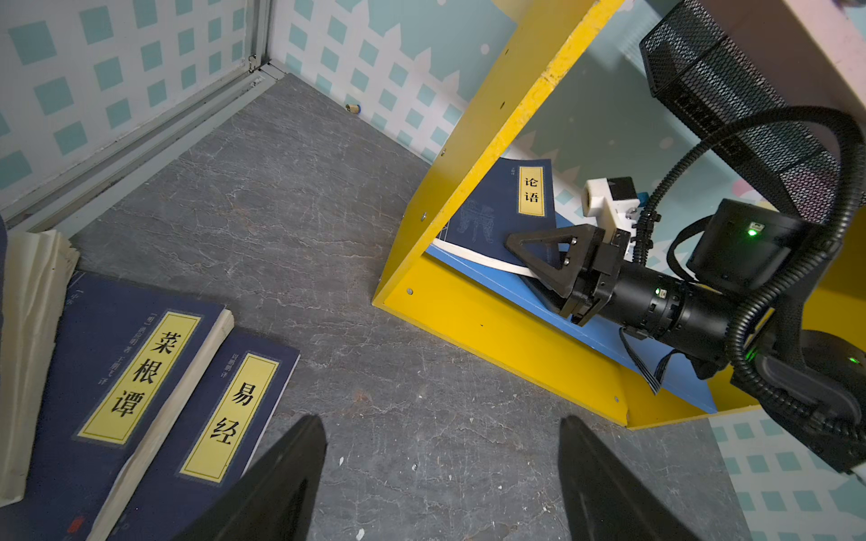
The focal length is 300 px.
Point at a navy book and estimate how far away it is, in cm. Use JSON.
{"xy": [205, 453], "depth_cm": 24.2}
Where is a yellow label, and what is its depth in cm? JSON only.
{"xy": [112, 421], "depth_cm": 21.5}
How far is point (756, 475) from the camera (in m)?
0.631
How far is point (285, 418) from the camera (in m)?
0.292
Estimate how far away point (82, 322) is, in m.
0.243
